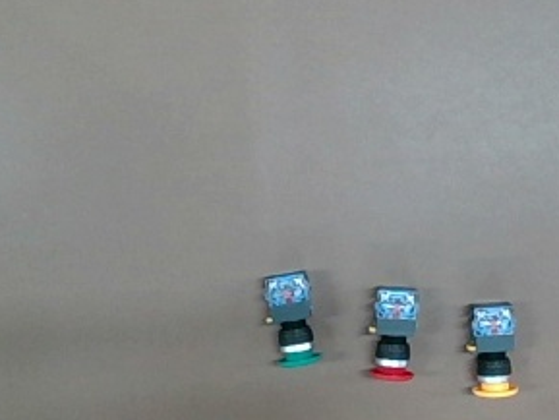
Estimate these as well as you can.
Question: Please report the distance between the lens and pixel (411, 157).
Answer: About 0.632 metres

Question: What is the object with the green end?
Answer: A push-button switch

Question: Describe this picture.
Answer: Three similar push-button switches with different coloured ends lie in a row toward the lower right of an otherwise empty grey-brown surface.

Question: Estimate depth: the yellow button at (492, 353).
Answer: About 0.607 metres

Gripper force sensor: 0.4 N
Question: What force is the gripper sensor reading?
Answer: The gripper force sensor reads 0.4 N.

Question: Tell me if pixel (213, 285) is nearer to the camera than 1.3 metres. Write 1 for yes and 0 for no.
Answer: 1

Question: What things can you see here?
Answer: There are three push-button switches lying on a plain grey-brown surface.

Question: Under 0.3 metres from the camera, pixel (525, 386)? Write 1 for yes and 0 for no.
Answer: 0

